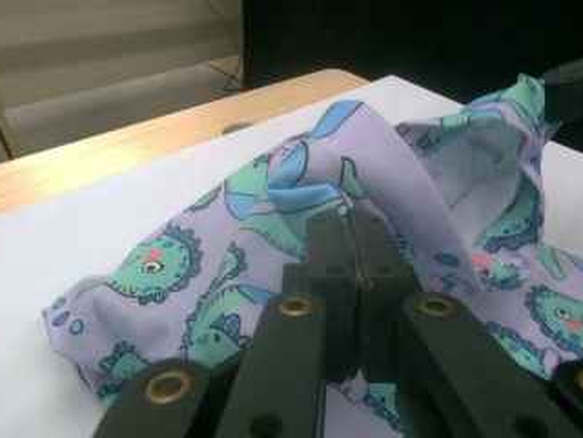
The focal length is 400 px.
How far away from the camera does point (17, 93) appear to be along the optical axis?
1.233 metres

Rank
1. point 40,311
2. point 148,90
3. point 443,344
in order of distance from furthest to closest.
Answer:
point 148,90
point 40,311
point 443,344

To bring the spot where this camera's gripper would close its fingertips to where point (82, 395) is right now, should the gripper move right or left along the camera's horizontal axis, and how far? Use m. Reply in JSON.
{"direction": "left", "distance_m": 0.114}

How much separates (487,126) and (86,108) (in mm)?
1906

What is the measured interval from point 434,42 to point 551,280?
926 millimetres

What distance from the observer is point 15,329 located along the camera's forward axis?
21.5 centimetres

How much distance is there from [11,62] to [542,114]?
4.693 feet

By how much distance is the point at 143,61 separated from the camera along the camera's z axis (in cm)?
147.8

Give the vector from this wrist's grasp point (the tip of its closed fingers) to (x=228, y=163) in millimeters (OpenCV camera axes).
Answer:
(-69, -57, 239)

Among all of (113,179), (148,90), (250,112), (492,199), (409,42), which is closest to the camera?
(492,199)

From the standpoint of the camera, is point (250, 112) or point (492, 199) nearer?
point (492, 199)

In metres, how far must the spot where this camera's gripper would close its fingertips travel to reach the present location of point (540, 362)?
0.177

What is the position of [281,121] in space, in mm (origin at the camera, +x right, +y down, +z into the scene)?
(-10, -103, 419)

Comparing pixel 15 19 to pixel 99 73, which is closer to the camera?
pixel 15 19

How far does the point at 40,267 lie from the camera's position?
248 mm

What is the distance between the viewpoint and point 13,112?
1.627 meters

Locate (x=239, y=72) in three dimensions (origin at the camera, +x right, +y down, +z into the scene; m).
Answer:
(-0.267, -0.757, 2.048)

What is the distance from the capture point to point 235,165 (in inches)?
13.80

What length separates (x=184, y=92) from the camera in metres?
1.962

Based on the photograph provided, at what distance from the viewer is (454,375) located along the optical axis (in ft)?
0.176

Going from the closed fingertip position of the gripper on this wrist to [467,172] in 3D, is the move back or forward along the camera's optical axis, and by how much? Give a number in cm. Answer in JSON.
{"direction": "forward", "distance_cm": 5.4}

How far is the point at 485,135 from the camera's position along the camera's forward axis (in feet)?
0.552

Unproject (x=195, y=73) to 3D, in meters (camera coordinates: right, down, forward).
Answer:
(-0.509, -0.773, 2.123)

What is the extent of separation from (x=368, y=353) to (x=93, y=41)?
1.537 meters

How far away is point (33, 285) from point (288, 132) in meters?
0.257

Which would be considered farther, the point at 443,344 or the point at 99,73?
the point at 99,73

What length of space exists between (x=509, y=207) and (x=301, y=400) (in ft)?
0.499
